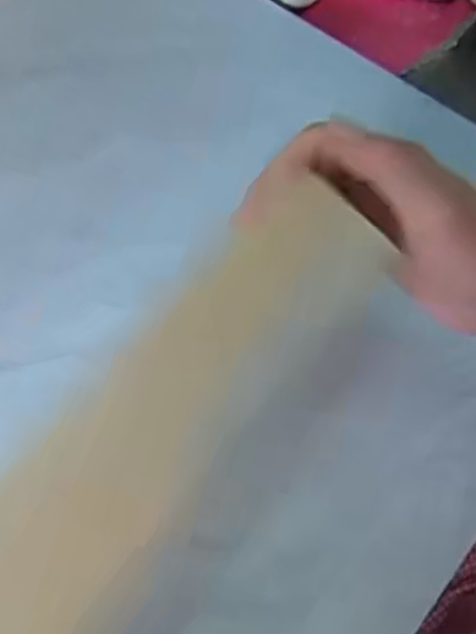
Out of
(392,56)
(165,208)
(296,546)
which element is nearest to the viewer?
(296,546)

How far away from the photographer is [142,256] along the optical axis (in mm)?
472

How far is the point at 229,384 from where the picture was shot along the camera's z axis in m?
0.385

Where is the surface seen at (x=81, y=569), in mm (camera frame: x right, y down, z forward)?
(-72, 116, 369)

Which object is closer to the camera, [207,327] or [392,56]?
[207,327]

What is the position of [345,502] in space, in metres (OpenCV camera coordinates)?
(0.053, 0.091, 0.398)

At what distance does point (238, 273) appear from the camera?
36.1 cm

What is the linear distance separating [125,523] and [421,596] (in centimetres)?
14.8

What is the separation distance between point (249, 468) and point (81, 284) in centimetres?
15.0

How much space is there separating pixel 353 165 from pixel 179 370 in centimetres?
12.5

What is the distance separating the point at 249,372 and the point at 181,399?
3.5 cm

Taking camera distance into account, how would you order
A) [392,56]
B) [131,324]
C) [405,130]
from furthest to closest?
[392,56] > [405,130] > [131,324]

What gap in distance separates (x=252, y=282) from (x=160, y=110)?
21.7 cm

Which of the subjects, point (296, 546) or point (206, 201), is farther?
point (206, 201)

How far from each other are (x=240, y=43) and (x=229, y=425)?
30.0cm

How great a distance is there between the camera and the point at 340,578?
0.394 metres

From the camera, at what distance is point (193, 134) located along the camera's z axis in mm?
525

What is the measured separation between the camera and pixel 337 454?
39.7 cm

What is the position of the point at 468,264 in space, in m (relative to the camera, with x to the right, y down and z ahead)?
(0.096, -0.022, 0.336)

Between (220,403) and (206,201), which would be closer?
(220,403)

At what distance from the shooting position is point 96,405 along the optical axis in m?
0.377

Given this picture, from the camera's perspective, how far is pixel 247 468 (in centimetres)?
39.2

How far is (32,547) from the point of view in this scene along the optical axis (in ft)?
1.192
